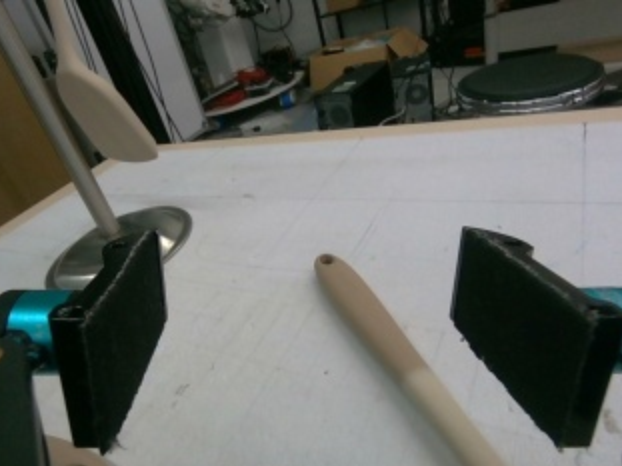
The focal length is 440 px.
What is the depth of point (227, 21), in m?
3.03
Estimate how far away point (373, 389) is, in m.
0.21
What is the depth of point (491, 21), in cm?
167.4
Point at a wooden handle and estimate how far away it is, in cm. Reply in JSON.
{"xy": [363, 311], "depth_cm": 23.4}
